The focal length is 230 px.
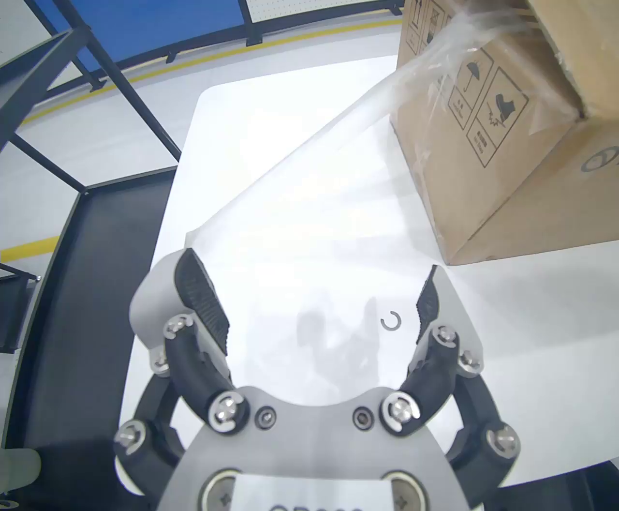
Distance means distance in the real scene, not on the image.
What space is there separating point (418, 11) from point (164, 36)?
2.490 meters

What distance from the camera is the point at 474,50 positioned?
0.128 m

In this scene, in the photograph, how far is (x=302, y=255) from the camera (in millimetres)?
257

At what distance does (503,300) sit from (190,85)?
219.4 cm

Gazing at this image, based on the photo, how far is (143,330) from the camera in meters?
0.077

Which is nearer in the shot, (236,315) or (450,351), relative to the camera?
(450,351)

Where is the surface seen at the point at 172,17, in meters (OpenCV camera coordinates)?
(-1.089, -1.796, 1.579)

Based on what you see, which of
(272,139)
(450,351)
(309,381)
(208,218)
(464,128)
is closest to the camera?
(450,351)

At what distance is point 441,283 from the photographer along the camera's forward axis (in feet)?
0.359

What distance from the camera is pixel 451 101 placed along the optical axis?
17.2 centimetres

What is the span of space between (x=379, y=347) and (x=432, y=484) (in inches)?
6.61

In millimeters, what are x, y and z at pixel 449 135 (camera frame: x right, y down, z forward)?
(109, -99, 185)

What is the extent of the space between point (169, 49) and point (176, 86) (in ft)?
1.562

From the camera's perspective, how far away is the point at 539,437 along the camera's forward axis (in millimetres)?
160

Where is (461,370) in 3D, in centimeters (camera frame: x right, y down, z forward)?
(5.0, 4.0, 7.7)

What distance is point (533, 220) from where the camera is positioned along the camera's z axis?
0.157 metres

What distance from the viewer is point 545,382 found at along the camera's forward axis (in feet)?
0.574

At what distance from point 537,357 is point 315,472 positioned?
23.7 centimetres

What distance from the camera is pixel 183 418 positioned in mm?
195

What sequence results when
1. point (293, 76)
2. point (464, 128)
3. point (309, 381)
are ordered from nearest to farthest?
1. point (464, 128)
2. point (309, 381)
3. point (293, 76)

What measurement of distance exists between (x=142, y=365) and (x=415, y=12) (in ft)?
1.403

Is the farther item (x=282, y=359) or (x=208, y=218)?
(x=208, y=218)

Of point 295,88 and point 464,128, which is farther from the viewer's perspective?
point 295,88
